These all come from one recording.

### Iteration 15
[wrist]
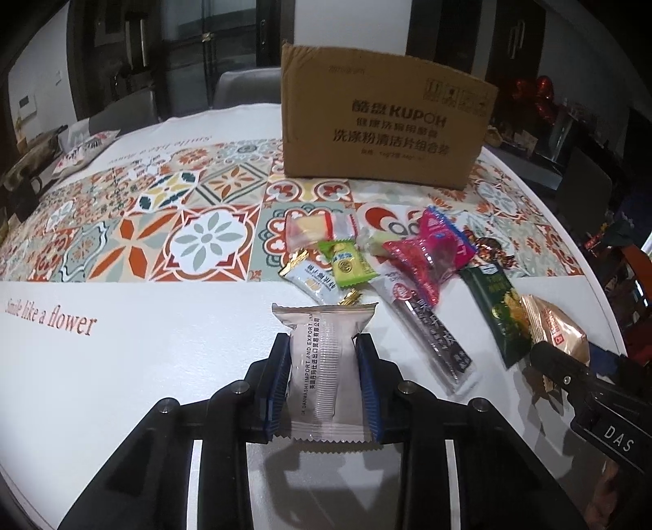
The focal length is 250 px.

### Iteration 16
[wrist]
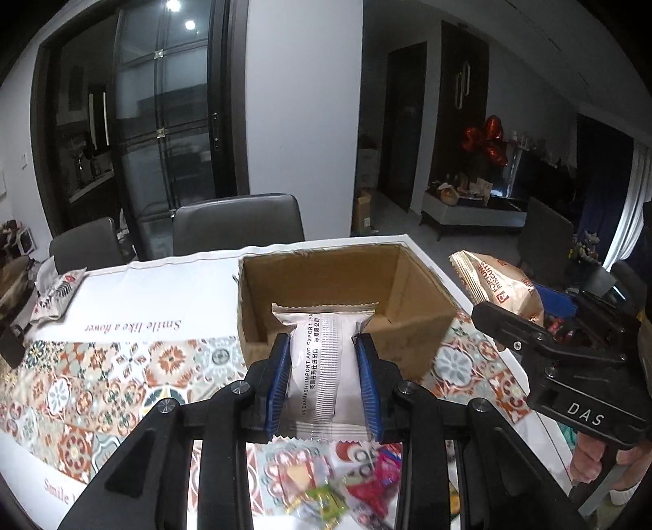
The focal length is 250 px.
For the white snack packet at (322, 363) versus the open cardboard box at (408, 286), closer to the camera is the white snack packet.
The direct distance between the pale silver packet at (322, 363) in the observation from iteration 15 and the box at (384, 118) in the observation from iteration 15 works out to 22.9 cm.
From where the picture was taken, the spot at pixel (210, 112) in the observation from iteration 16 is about 101.9 cm away.
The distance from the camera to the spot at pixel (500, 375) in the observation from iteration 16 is 32.7 cm.
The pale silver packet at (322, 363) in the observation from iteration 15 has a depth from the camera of 10.3 cm.
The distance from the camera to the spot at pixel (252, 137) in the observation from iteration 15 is 36.2 cm.
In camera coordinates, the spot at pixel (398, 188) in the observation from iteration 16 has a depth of 291.0 cm.
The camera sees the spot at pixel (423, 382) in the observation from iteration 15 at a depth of 13.5 cm.
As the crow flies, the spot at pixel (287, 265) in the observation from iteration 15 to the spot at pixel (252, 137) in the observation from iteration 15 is 30.3 cm.
